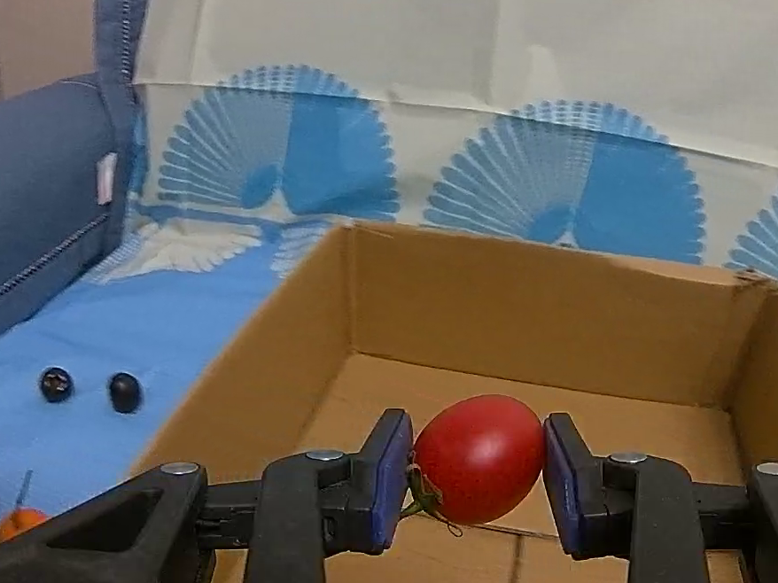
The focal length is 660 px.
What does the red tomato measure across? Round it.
3 centimetres

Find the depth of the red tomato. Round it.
13 centimetres

